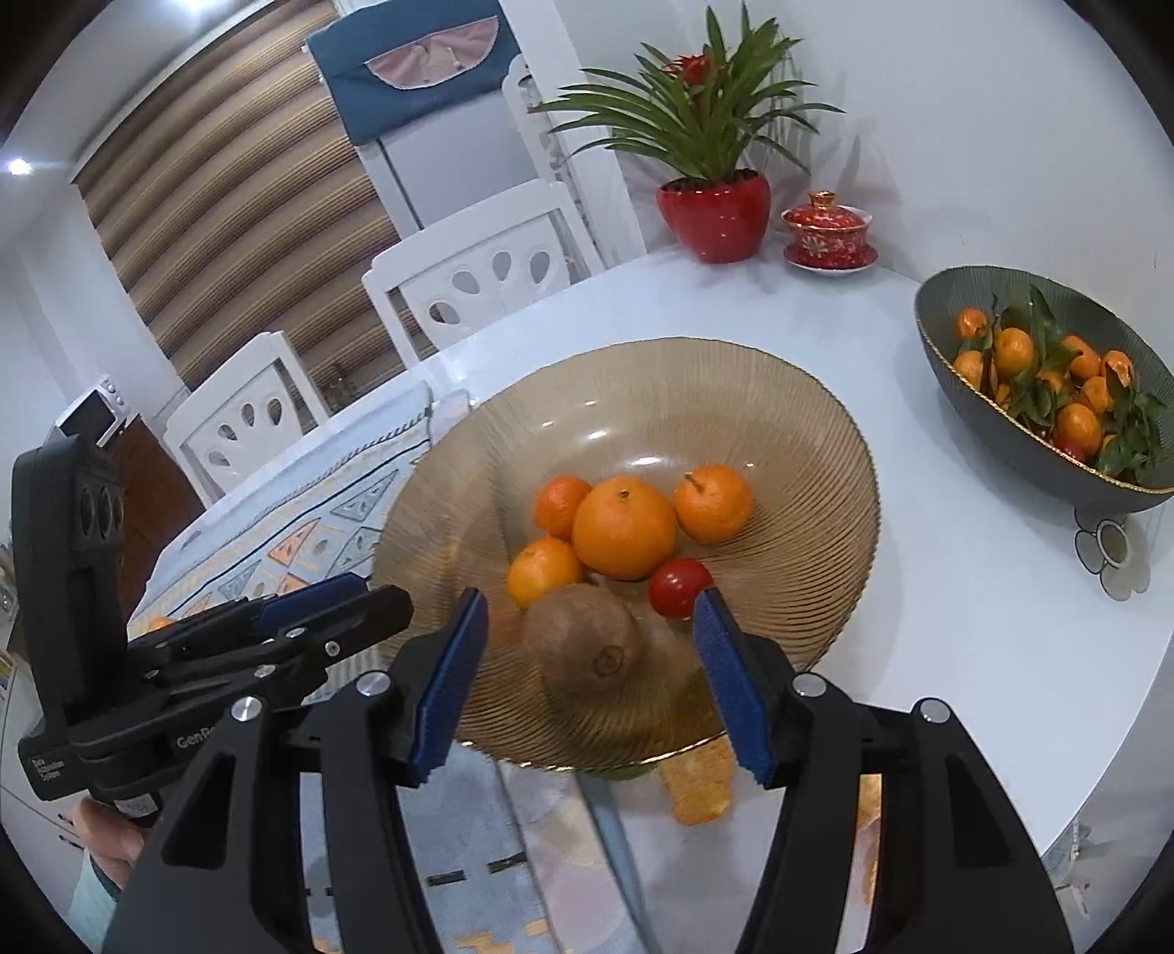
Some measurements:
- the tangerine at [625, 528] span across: 5.6 cm
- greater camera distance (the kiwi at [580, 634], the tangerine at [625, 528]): the tangerine
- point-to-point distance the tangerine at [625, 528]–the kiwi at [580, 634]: 6.2 cm
